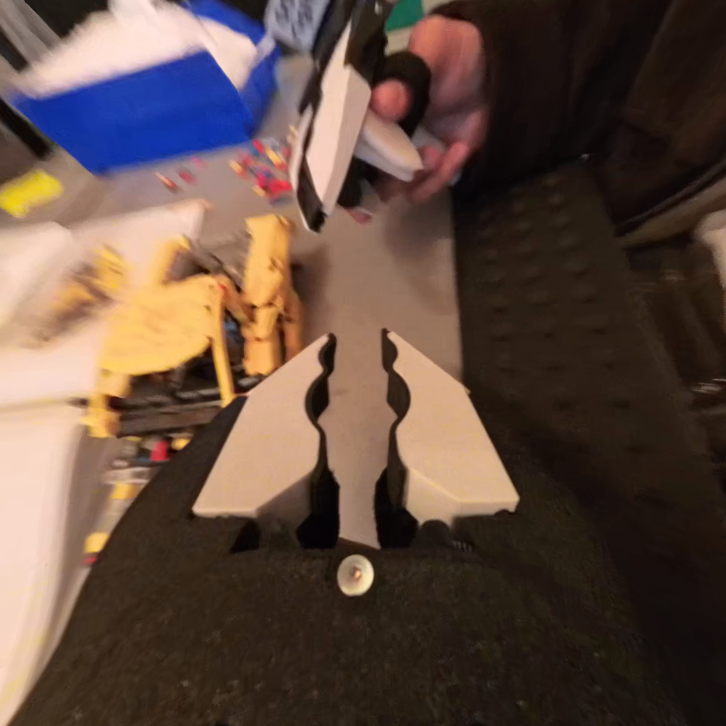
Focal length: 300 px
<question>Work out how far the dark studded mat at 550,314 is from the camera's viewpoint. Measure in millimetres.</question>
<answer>179 millimetres</answer>
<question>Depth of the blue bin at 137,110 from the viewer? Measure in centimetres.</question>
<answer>37.8 centimetres</answer>
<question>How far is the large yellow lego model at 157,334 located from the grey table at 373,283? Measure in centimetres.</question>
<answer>15.5 centimetres</answer>
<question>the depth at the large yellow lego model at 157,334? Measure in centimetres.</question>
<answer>17.2 centimetres</answer>
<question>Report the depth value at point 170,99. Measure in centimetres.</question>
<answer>36.5 centimetres</answer>
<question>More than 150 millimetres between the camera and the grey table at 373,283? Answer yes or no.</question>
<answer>yes</answer>
